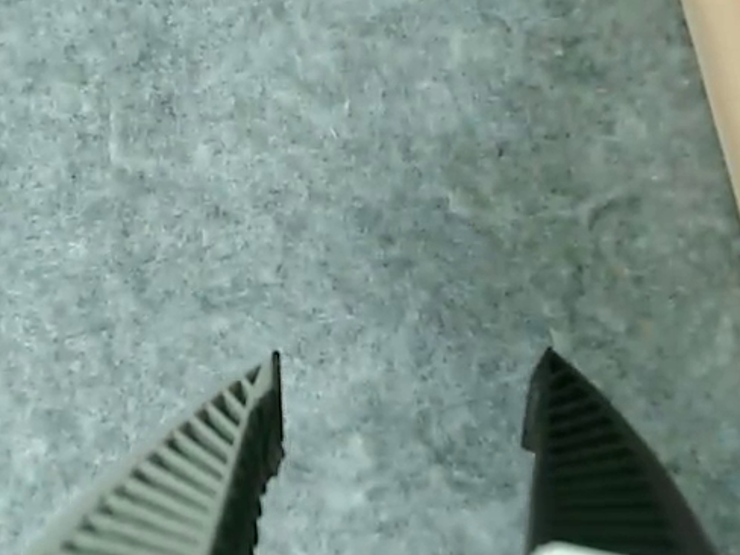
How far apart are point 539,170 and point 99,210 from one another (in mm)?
106

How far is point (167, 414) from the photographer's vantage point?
0.168 metres

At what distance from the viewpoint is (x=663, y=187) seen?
0.508 feet

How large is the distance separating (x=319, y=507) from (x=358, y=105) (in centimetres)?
9.6

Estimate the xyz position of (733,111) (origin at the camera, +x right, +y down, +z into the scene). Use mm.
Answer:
(80, -36, 152)

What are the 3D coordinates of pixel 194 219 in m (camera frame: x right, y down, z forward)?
(-0.042, -0.014, 0.165)

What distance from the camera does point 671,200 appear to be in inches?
6.10

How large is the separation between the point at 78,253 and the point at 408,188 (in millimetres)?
83

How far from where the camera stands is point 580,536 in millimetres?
84

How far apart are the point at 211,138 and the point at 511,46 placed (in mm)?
73

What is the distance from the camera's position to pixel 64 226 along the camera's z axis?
0.168m

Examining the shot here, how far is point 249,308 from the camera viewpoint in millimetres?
165

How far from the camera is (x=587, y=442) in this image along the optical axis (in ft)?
0.333

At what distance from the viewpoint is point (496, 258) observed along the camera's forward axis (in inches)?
6.26

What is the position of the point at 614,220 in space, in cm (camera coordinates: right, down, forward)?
(5.5, -1.3, 15.6)

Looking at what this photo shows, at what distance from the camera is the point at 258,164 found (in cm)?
16.3

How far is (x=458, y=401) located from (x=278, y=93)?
0.084 metres

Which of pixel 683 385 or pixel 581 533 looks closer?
pixel 581 533

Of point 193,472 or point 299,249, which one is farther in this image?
point 299,249
